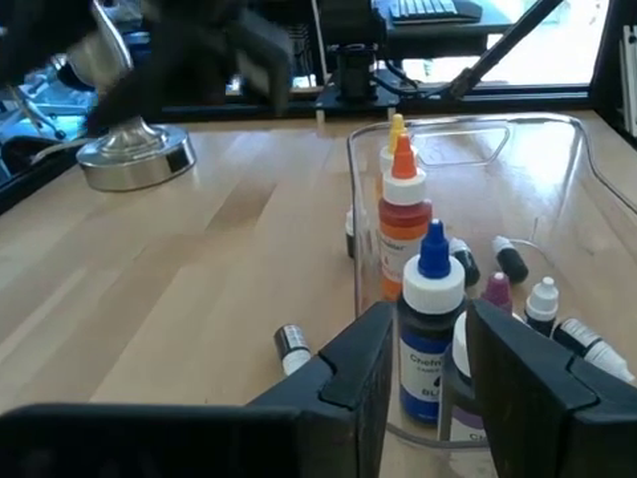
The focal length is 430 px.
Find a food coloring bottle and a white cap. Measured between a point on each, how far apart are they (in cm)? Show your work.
Food coloring bottle: pixel (405, 210), depth ≈ 24.5 cm
White cap: pixel (434, 296), depth ≈ 17.1 cm
Offset across the image ≈ 4.1 cm
Depth offset = 24.5 - 17.1 = 7.4 cm
Straight-line distance = √(offset across the image² + depth offset²) = √(4.1² + 7.4²) = 8.5 cm
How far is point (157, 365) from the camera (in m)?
0.28
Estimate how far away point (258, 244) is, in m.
0.39
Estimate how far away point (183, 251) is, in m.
0.39
